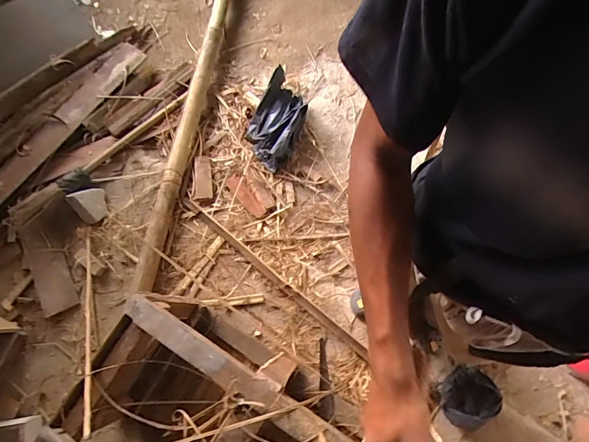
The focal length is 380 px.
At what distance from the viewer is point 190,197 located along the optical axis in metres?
1.461

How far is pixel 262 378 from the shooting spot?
0.869 meters

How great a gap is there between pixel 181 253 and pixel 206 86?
0.734 m

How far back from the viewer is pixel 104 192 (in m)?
1.480

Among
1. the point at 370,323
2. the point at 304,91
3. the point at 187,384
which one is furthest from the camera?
the point at 304,91

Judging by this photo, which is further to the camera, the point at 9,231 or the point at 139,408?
the point at 9,231

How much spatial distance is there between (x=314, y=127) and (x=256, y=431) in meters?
1.125

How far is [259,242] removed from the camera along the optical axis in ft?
4.731

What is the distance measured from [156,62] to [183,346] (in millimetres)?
1325

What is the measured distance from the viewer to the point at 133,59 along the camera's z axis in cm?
163.7

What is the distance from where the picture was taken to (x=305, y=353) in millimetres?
1299

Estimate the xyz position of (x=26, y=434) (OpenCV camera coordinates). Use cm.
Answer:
(-85.6, 68.2, 121.7)

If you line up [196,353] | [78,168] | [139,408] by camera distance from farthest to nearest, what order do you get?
[78,168] > [139,408] > [196,353]

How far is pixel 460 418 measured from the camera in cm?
117.3

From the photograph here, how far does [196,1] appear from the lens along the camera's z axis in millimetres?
1882

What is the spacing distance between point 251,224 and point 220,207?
5.43 inches

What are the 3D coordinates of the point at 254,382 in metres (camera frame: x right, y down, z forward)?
(-0.091, 0.368, 0.865)

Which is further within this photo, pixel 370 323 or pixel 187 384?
pixel 187 384

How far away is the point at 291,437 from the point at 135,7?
6.493ft

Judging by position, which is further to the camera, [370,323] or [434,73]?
[370,323]

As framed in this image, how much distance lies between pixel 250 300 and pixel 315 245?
0.313 meters

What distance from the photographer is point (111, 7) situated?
1.881 m

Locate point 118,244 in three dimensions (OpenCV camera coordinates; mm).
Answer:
(-672, 88, 1450)
